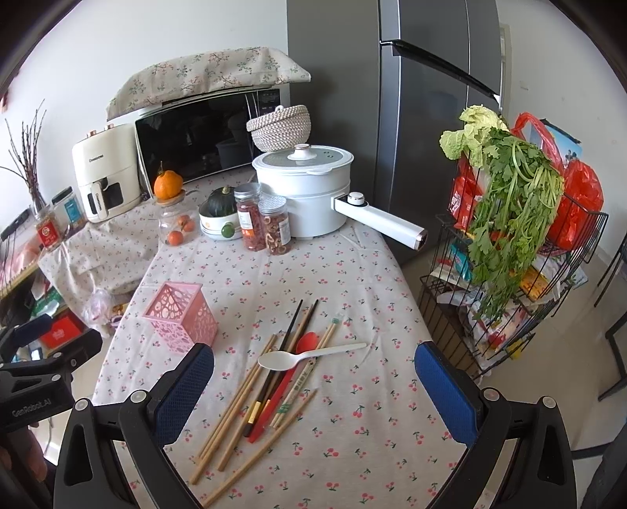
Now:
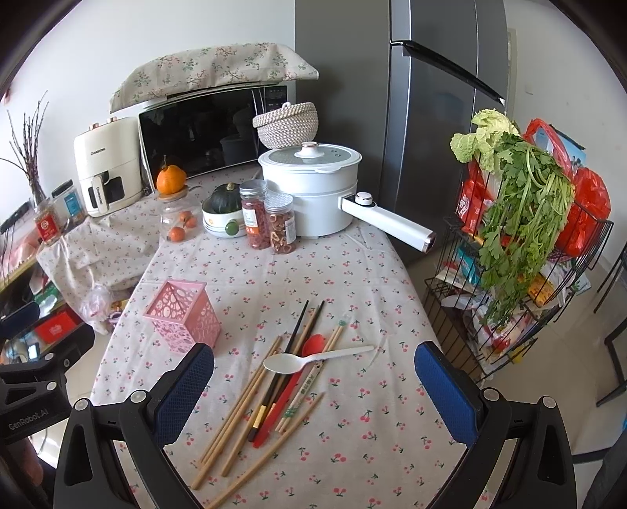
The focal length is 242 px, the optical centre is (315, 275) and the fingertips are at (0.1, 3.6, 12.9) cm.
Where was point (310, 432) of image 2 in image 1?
[303, 427]
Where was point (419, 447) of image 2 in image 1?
[412, 442]
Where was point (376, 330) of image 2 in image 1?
[369, 327]
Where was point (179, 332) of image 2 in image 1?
[177, 332]
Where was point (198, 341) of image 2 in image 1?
[196, 341]
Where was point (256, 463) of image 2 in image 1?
[251, 458]
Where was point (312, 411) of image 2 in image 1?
[305, 407]
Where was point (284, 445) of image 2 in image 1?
[278, 440]
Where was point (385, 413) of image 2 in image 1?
[377, 408]
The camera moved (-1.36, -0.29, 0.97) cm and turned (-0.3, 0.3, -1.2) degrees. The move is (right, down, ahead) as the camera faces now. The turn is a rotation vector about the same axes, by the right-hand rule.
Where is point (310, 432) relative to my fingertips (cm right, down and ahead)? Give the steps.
In image 1: (303, 427)
Lens distortion: too large to triangulate
Depth: about 25.4 cm
Right of the camera: about -0.6 cm
Down from the camera: about 19.4 cm
From the fingertips = (right, down, depth) - fingertips = (-0.6, 19.4, 25.4) - (0.1, 3.6, 12.9) = (-0.7, 15.8, 12.5) cm
Would the fingertips close on that exact spot? no
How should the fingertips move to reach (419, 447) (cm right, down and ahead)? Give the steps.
In image 1: (412, 442)
Lens distortion: too large to triangulate
Depth: about 22.1 cm
Right of the camera: about 12.8 cm
Down from the camera: about 21.2 cm
From the fingertips = (right, down, depth) - fingertips = (12.8, 21.2, 22.1) - (0.1, 3.6, 12.9) = (12.7, 17.6, 9.2) cm
Would the fingertips close on that exact spot? no
